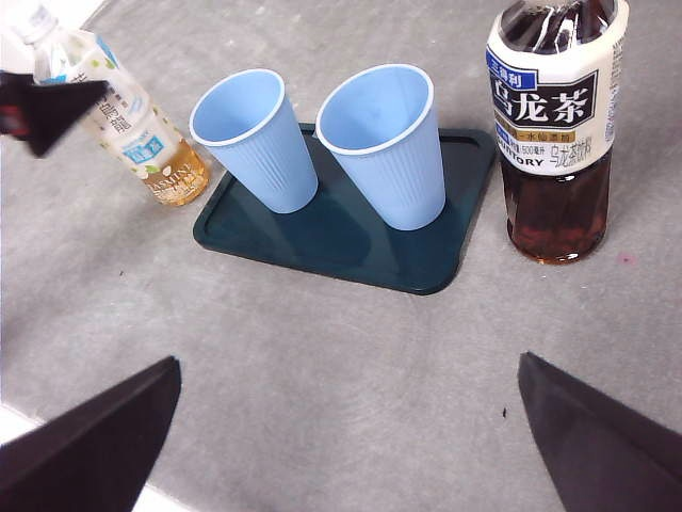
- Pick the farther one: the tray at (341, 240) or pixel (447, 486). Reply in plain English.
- The tray at (341, 240) is more distant.
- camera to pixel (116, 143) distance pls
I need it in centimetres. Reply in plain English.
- Its depth is about 43.6 cm.
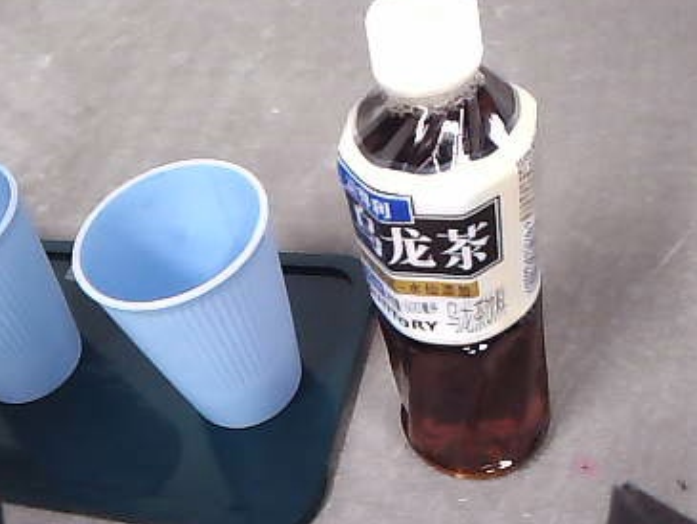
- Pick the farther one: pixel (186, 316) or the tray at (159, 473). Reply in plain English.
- The tray at (159, 473) is more distant.
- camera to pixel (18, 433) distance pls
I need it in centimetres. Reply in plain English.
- Its depth is about 42.3 cm.
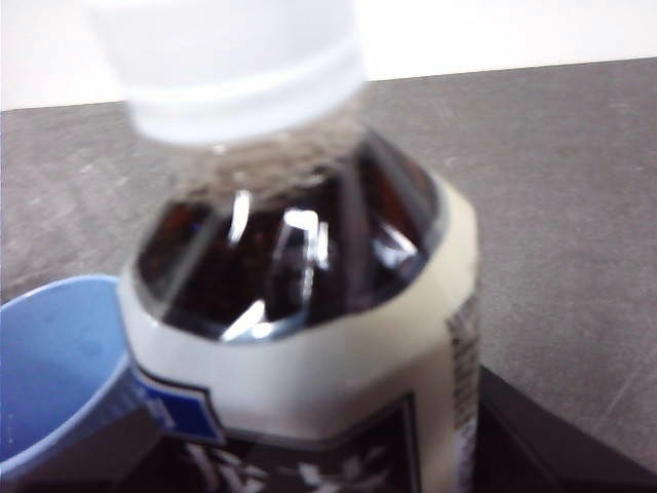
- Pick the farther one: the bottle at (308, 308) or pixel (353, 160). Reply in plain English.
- Pixel (353, 160) is more distant.
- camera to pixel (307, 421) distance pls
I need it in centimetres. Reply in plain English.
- Its depth is about 6.2 cm.
